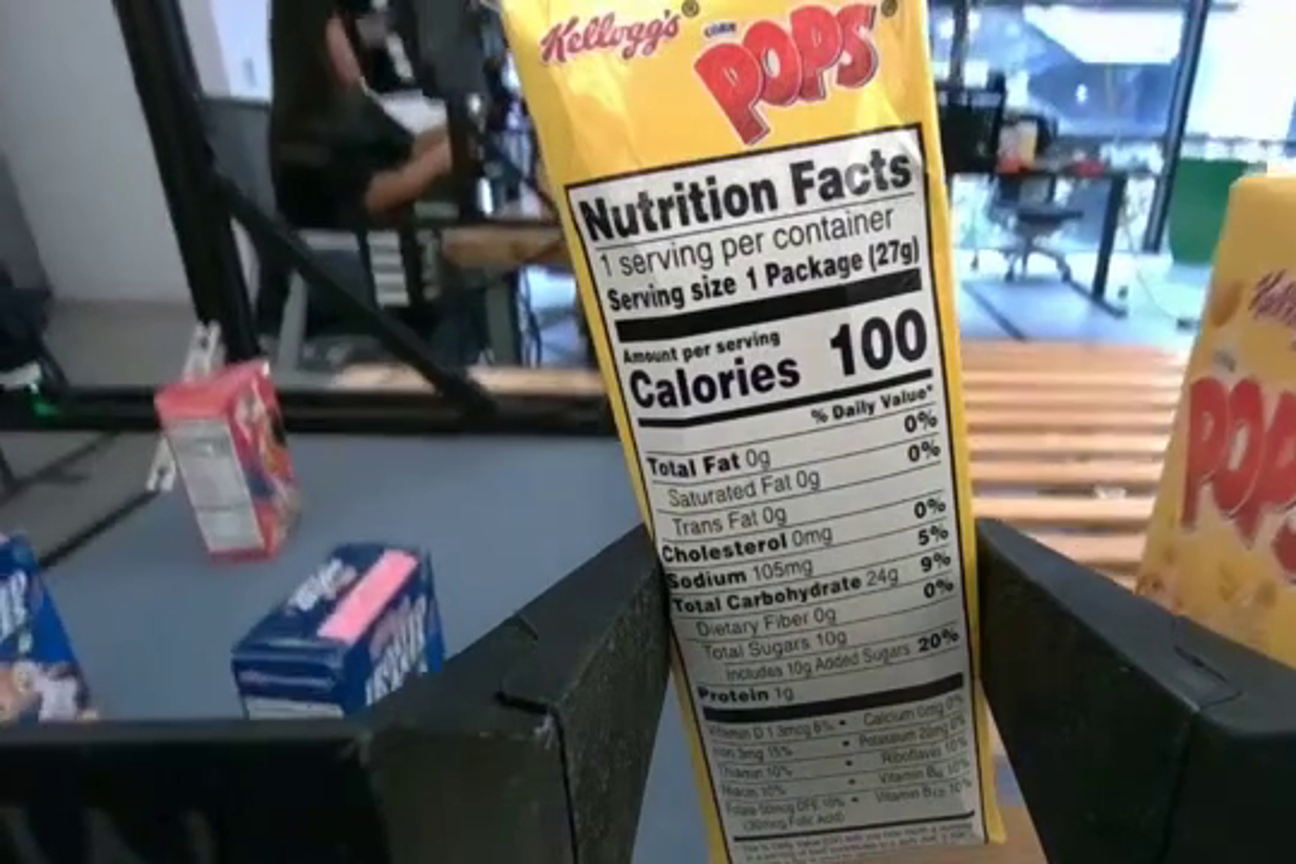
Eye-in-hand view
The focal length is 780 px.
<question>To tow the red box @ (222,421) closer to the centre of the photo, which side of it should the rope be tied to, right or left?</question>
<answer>right</answer>
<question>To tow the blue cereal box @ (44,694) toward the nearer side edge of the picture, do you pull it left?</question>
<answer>yes</answer>
